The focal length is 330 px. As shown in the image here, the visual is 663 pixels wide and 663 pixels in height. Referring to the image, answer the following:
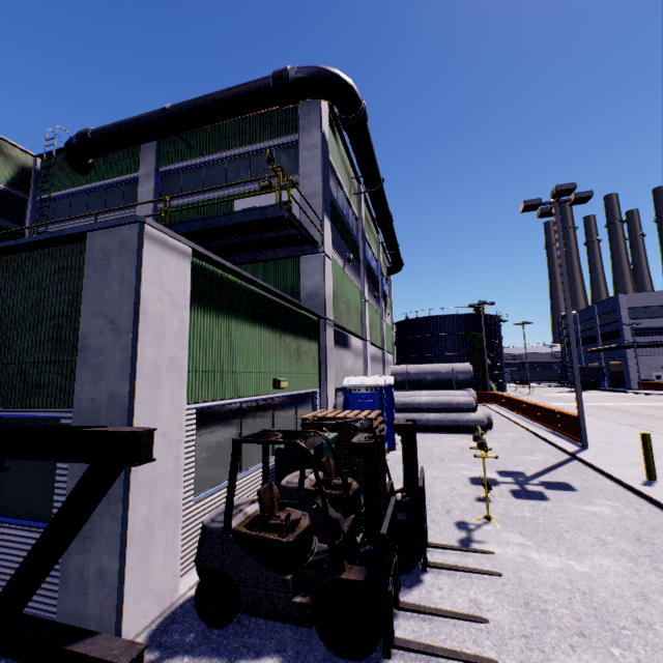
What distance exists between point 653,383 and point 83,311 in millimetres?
65739

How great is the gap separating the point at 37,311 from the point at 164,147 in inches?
544

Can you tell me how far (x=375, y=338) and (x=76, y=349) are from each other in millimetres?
20712

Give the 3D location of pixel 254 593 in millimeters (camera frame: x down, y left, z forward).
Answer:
(3125, 922, 3961)

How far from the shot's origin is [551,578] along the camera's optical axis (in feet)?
15.9

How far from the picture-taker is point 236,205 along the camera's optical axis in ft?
45.4

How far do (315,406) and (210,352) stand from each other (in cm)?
590

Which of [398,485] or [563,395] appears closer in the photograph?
[398,485]

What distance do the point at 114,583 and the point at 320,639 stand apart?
7.92ft

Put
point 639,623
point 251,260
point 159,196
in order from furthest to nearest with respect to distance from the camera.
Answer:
1. point 159,196
2. point 251,260
3. point 639,623

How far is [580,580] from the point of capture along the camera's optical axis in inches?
189

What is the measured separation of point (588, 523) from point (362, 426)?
5126 mm

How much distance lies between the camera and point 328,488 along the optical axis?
229 inches

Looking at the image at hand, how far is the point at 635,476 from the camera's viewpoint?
354 inches

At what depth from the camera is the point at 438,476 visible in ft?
32.4

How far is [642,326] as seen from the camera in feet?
170

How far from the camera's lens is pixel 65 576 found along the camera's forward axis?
13.1 ft

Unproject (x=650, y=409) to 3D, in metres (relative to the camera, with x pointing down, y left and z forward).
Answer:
(6.10, -24.86, 25.88)

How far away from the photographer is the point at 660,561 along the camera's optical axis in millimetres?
5203

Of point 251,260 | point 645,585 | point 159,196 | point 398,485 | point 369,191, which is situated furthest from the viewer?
point 369,191

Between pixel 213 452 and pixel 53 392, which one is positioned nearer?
pixel 53 392

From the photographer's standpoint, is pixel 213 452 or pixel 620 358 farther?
pixel 620 358

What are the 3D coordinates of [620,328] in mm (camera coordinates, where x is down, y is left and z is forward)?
(-416, -46317, 53219)
